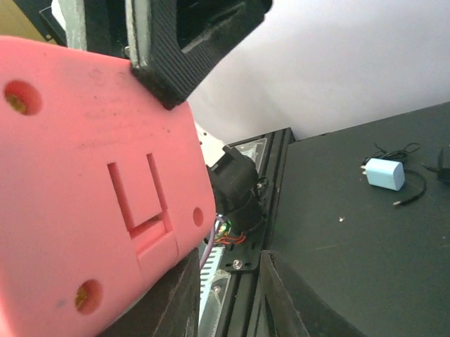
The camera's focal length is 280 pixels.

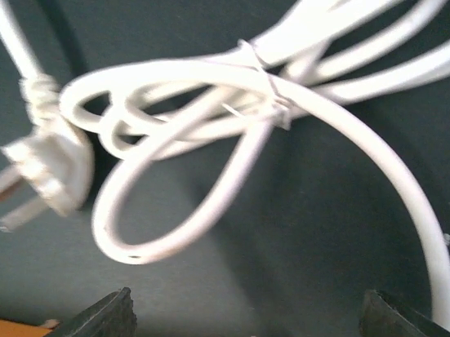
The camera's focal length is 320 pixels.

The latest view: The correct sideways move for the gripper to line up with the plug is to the left.
